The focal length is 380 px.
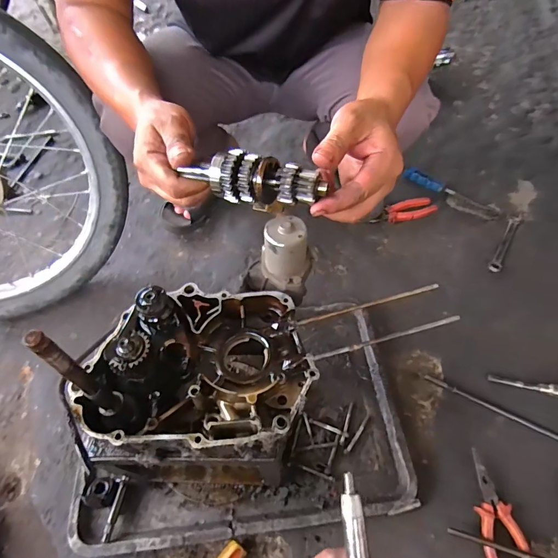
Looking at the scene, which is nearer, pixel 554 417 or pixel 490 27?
pixel 554 417

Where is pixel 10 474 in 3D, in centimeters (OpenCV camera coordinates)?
(-43.1, 31.4, 60.3)

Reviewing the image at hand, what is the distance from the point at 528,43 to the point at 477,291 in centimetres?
107.2

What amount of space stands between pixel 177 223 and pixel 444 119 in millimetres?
792

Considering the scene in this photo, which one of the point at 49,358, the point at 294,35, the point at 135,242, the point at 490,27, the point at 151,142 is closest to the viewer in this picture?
the point at 49,358

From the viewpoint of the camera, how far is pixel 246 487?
55.7cm

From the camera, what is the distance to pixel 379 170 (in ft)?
1.019

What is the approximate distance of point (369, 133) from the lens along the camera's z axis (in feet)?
1.069

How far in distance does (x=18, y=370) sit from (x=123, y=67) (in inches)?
22.55

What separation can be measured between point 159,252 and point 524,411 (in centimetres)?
75.9

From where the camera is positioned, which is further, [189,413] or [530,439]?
[530,439]

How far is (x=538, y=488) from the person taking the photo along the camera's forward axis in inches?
21.62

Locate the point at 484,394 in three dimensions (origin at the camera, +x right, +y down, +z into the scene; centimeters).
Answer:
(34.5, 19.4, 63.0)

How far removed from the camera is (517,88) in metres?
1.116

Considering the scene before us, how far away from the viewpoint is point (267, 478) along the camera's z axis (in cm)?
56.0

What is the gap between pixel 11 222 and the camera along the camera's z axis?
93.0cm

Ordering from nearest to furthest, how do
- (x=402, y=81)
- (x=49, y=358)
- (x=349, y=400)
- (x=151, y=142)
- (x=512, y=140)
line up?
(x=49, y=358), (x=151, y=142), (x=402, y=81), (x=349, y=400), (x=512, y=140)

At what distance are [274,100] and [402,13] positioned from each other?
34.3 cm

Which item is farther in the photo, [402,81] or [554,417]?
[554,417]

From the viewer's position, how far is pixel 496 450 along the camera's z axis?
1.936ft

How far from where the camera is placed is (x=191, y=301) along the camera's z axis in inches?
17.53

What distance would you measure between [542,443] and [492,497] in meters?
0.135

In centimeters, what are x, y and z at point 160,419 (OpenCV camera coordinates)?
(-12.4, 14.6, 39.2)
